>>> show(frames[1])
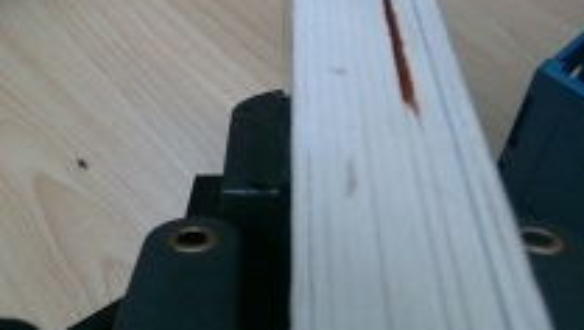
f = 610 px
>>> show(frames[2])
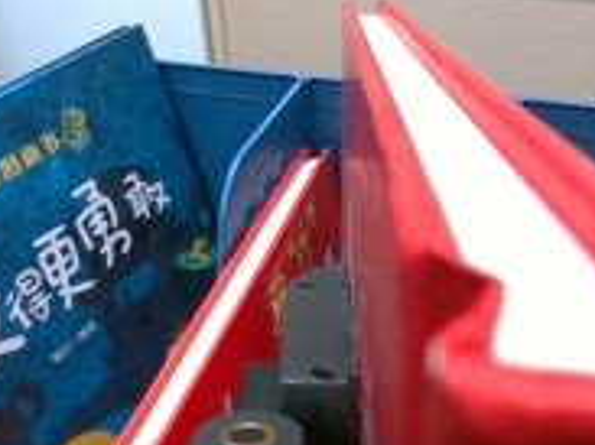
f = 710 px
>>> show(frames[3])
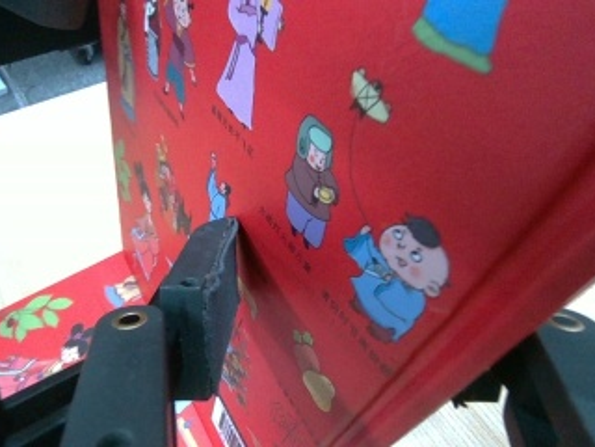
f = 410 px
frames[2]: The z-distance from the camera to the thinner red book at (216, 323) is 20 cm.
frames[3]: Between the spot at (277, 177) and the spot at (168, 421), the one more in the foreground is the spot at (168, 421).
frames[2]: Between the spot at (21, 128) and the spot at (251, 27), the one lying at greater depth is the spot at (251, 27).
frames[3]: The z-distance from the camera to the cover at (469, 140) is 4 cm.
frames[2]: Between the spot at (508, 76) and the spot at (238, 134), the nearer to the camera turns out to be the spot at (238, 134).
